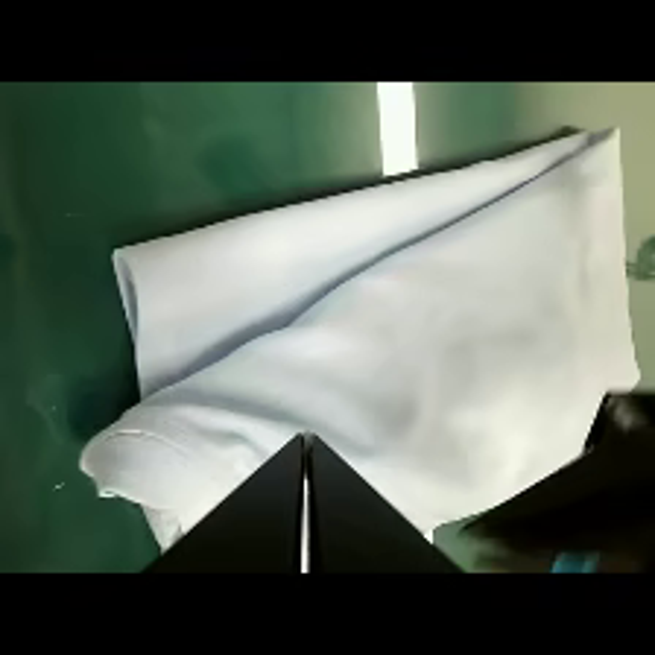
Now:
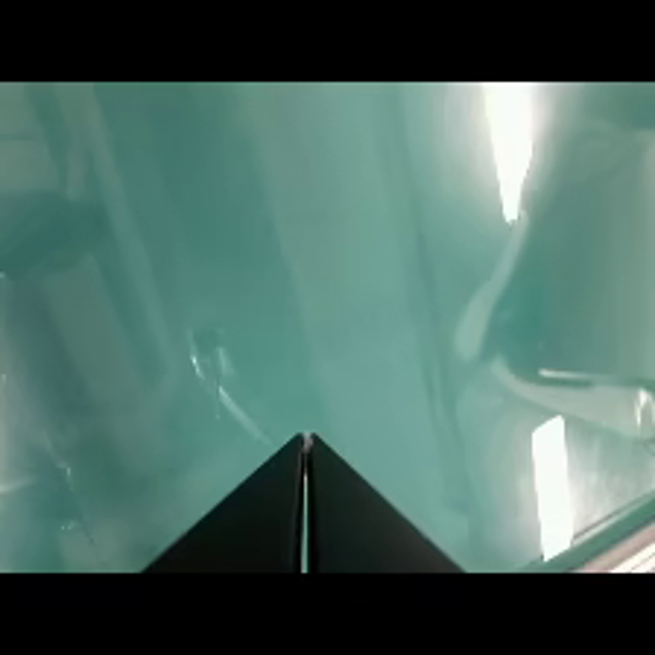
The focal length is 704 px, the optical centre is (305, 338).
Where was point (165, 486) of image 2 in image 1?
out of view
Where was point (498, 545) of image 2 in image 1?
out of view
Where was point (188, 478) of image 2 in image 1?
out of view
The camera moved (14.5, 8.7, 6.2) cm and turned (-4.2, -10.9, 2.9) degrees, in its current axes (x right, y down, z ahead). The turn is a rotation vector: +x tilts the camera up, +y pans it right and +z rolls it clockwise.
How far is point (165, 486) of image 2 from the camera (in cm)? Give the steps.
In image 1: out of view, so can't triangulate
Estimated depth: about 32.8 cm
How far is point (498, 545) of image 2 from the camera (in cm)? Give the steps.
In image 1: out of view, so can't triangulate
Estimated depth: about 43.5 cm
